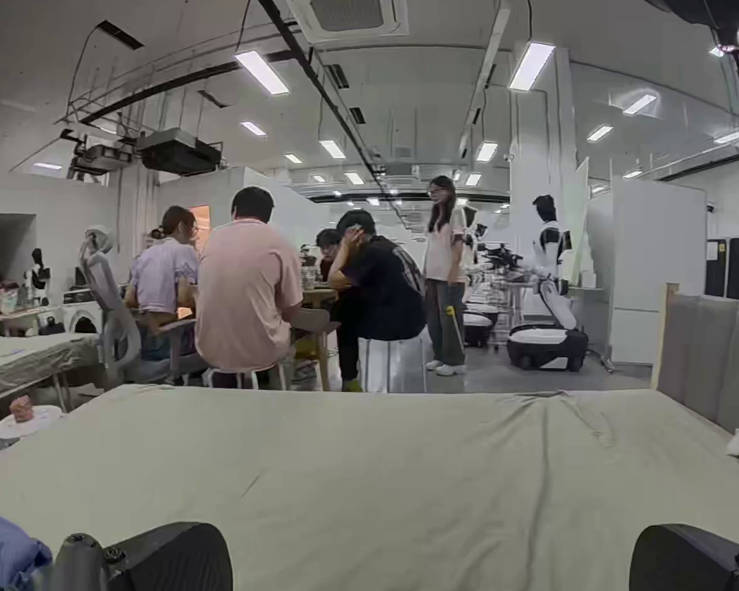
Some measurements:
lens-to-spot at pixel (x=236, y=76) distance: 5.99 m
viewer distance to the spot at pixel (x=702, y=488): 0.40 m
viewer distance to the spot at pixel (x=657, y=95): 5.00 m
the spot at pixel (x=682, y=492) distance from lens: 0.41 m
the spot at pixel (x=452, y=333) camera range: 2.78 m
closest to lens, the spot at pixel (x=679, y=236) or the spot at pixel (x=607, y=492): the spot at pixel (x=607, y=492)
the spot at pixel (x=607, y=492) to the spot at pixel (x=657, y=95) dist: 8.26 m
